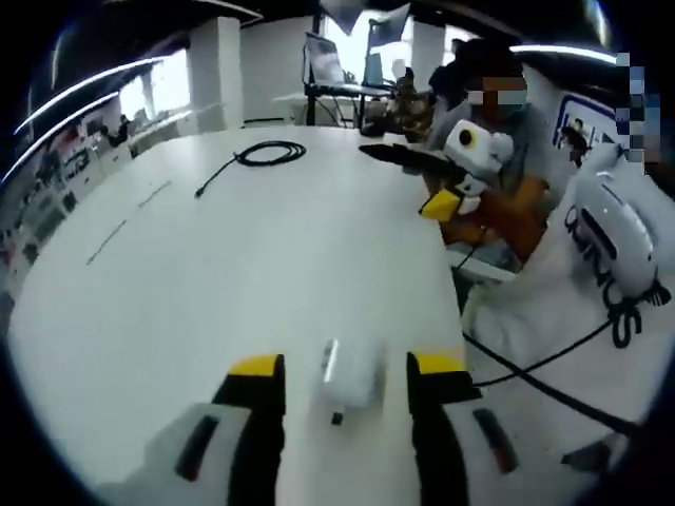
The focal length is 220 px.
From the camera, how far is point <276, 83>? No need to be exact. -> Depth: 3643 millimetres.
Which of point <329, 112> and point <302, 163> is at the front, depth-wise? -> I'd say point <302, 163>.
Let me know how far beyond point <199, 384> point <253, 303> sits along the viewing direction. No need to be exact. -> Looks like 66 millimetres.
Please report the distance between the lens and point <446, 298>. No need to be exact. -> It's 211 millimetres away.
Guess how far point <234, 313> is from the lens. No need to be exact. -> About 188 millimetres from the camera.
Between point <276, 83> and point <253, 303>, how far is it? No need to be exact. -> Best guess: 5206 millimetres.
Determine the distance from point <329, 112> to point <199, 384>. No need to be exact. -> Somewhere around 2458 millimetres.
